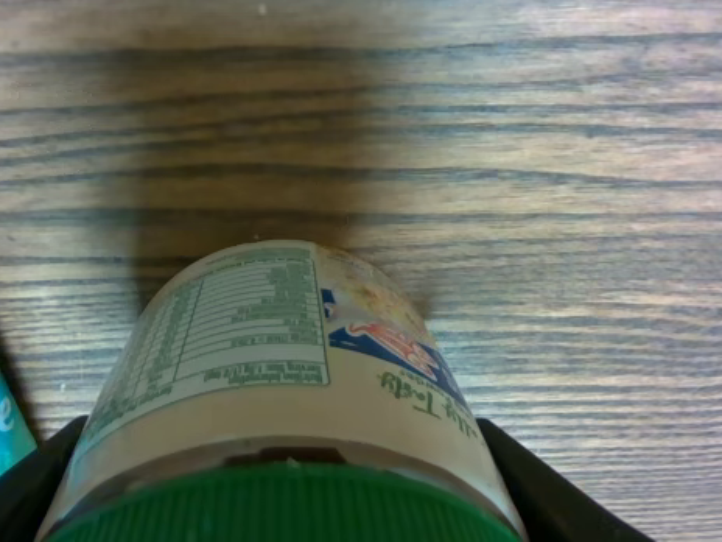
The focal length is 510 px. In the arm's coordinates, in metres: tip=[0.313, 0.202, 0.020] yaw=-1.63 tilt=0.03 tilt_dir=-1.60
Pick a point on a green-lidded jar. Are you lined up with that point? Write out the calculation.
Green-lidded jar: at (254, 355)
Spot straight below the gripper: (290, 359)
Error right in the picture ≈ -0.006 m
Error up in the picture ≈ 0.028 m
Picture right, in the arm's axes = (cos(yaw), sin(yaw)) = (cos(-1.63), sin(-1.63)) = (-0.059, -0.998)
Picture up, in the arm's axes = (-sin(yaw), cos(yaw)) = (0.998, -0.059)
Move = error right * picture right + error up * picture up = -0.006 * (-0.059, -0.998) + 0.028 * (0.998, -0.059) = (0.028, 0.004) m
Goal = tip + move = (0.313, 0.202) + (0.028, 0.004) = (0.341, 0.206) m
Distance to move = sqrt(0.028^2 + 0.004^2) = 0.028 m
Lined up (within 0.02 m)? 0.028 >= 0.02, so no
